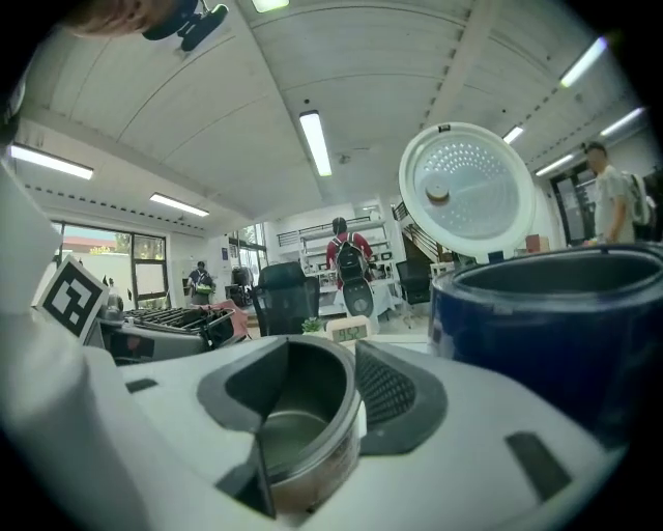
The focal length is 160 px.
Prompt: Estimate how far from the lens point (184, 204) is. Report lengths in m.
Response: Approximately 2.00 m.

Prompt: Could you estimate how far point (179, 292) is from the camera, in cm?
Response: Approximately 288 cm.

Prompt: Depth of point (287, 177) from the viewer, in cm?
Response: Approximately 263 cm.

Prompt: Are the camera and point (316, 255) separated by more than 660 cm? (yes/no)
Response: No.

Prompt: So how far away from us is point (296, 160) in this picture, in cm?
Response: Approximately 221 cm.

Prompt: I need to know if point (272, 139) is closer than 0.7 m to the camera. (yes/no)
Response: No.

